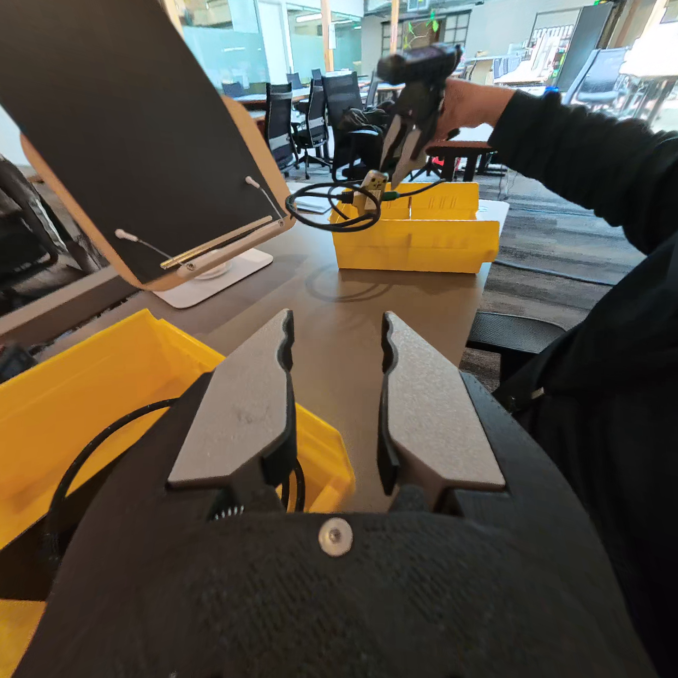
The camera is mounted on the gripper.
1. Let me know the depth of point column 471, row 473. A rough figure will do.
approx. 0.06 metres
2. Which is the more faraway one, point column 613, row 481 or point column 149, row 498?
point column 613, row 481
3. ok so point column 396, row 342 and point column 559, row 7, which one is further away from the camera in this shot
point column 559, row 7
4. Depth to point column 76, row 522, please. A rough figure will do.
approx. 0.21 metres
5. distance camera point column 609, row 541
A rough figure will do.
approx. 0.22 metres
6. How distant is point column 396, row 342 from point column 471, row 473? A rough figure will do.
approx. 0.05 metres
